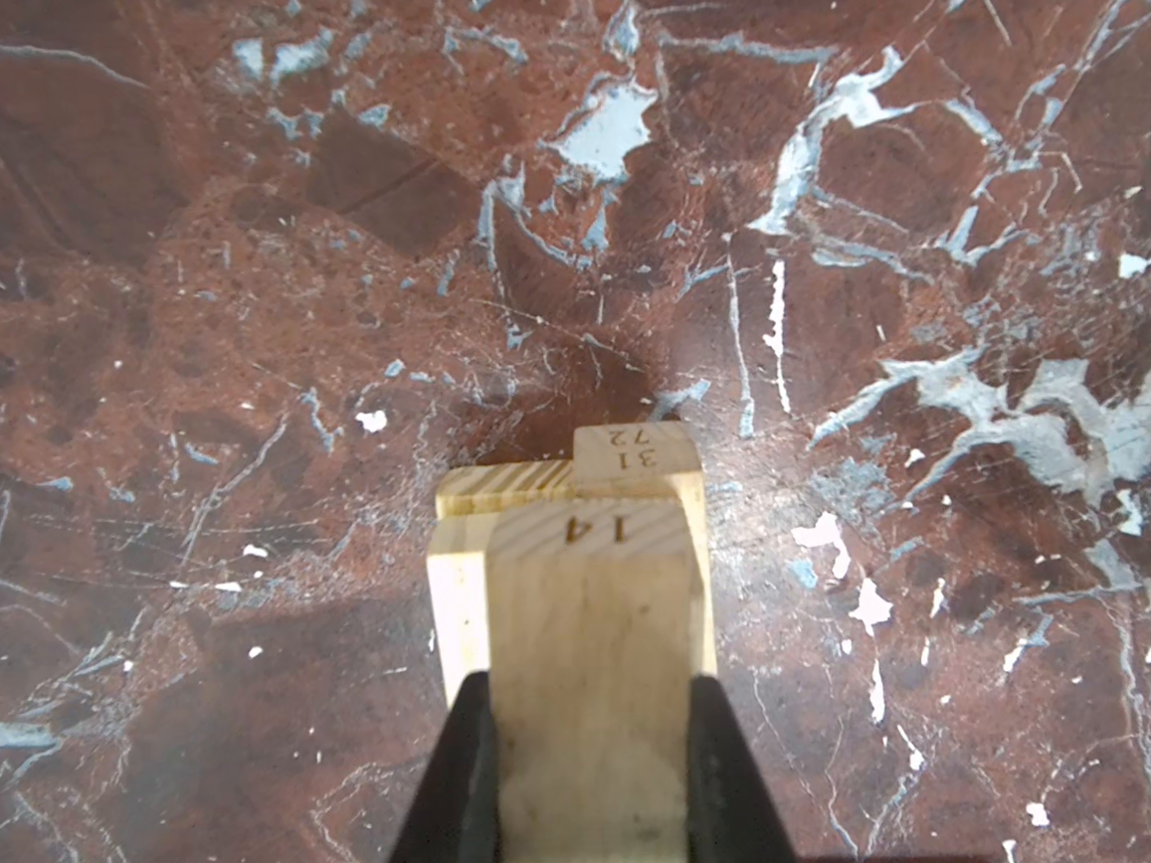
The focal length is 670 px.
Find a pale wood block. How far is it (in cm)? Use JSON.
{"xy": [589, 566], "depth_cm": 8.0}
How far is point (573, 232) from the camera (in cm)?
14.2
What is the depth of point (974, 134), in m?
0.141
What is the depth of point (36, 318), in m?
0.142
